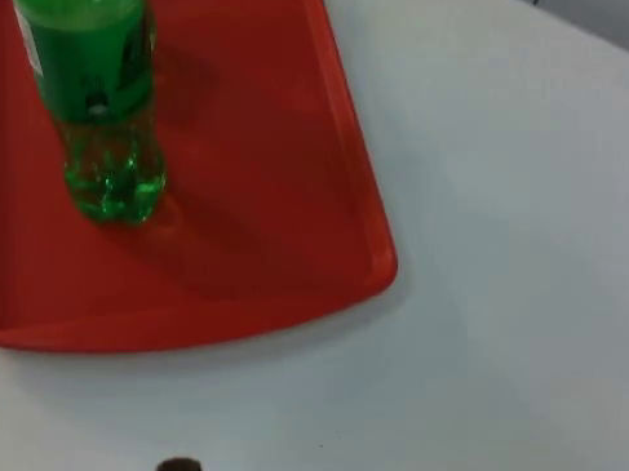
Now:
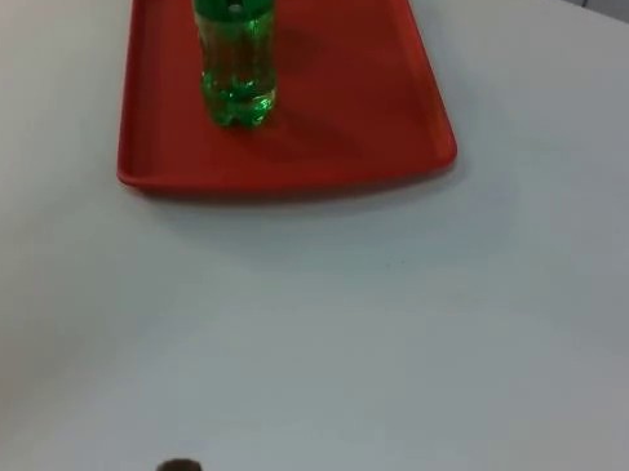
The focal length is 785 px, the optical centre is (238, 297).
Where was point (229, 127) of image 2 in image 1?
[107, 224]
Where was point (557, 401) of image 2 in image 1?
out of view
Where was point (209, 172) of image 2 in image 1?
[85, 301]
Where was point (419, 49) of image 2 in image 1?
[344, 98]
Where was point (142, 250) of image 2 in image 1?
[0, 441]
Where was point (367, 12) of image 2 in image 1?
[275, 26]
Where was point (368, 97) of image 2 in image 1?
[283, 170]
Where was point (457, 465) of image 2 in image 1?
out of view
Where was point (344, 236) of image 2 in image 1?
[263, 402]
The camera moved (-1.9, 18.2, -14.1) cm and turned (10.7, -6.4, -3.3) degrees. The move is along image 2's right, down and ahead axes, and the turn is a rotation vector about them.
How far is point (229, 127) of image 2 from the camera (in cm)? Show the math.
Match in image 1: (107, 224)
Lens distortion: small
Corrected for the turn = (107, 224) rotated by (-10.7, 6.4, 3.3) degrees = (196, 366)
Shift in y = 366 - 127 = 239 px
Pixels from centre = 366 - 297 = 69 px
Depth = (focal length * move down - pixels from centre * move ahead) / shift = (785 * 18.2 - 69 * (-14.1)) / 239 = (14287 - (-972.9)) / 239 = 15259.9 / 239 = 63.8 cm
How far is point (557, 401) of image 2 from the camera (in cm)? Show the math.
Match in image 1: out of view, so can't triangulate
Estimated depth ≈ 45.3 cm
